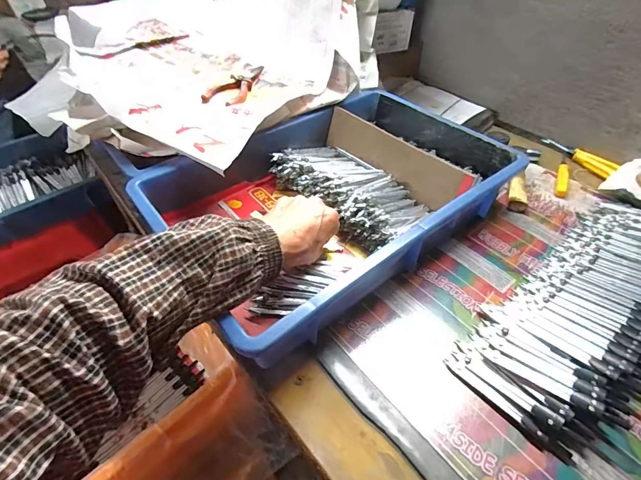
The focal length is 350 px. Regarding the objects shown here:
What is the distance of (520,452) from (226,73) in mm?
616

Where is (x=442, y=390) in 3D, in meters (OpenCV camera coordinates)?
(0.116, 0.142, 0.335)

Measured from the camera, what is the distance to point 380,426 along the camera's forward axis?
309mm

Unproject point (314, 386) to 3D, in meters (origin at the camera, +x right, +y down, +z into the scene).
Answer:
(-0.006, 0.139, 0.334)

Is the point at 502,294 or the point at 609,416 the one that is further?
the point at 502,294

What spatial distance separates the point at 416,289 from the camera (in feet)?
1.357

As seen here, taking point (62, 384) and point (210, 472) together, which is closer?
point (62, 384)

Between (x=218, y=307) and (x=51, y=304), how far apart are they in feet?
0.358

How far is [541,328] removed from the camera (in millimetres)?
359

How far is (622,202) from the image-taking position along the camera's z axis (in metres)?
0.491

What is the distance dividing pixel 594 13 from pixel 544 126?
0.174 meters

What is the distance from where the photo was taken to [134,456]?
402 mm

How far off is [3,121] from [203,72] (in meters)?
0.802

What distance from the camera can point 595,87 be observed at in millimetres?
548

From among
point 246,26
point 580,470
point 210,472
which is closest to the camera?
point 580,470

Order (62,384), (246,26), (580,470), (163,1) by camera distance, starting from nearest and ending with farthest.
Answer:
(62,384)
(580,470)
(246,26)
(163,1)

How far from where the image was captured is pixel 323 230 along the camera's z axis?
368 mm

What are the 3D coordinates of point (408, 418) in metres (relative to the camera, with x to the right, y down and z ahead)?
(0.078, 0.160, 0.317)

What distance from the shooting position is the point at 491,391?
0.326m

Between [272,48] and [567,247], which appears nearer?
[567,247]

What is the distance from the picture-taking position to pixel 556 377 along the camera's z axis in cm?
31.7

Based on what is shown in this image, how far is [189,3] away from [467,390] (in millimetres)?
805

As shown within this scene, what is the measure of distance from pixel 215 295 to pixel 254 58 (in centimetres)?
49.1
